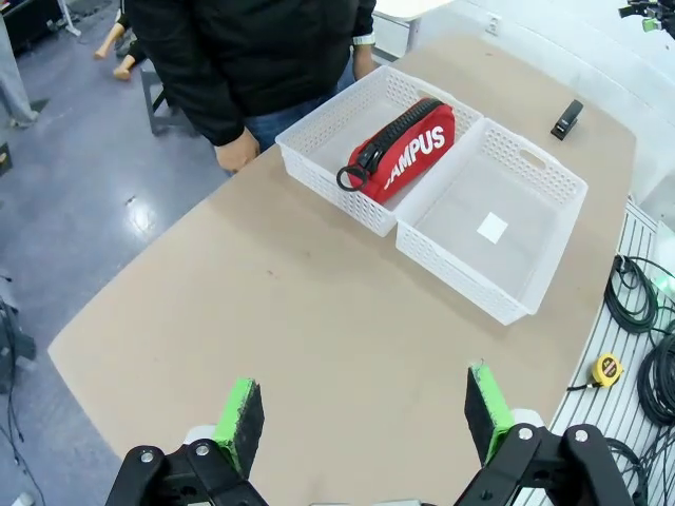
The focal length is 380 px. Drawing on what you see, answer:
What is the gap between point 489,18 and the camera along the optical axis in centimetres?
165.4

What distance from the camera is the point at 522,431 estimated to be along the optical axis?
0.10m

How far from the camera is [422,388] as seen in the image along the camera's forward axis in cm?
44.0

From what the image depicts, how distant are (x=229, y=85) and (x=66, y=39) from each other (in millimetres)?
3740

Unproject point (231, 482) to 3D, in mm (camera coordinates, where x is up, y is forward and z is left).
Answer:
(-60, 87, 28)

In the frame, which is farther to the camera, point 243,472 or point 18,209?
point 18,209

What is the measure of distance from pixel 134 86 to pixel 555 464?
277.5 centimetres

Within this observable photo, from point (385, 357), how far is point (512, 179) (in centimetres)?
39.2

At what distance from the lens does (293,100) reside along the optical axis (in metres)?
0.71

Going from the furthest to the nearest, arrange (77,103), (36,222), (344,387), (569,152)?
(77,103) > (36,222) > (569,152) > (344,387)

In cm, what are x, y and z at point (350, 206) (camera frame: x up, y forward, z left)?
(7.3, 53.7, -2.0)

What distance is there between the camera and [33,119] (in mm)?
1983

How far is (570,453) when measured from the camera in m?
0.09

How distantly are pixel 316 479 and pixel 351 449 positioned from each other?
53 millimetres

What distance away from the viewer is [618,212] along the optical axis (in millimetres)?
601

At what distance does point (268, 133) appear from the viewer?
744mm

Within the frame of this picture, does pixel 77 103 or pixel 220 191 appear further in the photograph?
pixel 77 103

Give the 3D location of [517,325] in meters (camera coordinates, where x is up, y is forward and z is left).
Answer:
(-0.094, 0.485, -0.252)

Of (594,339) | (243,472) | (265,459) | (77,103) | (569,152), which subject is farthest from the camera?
(77,103)

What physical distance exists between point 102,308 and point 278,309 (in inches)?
10.19

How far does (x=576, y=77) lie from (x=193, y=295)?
2.03 metres

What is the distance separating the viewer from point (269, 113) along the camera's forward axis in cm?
70.7
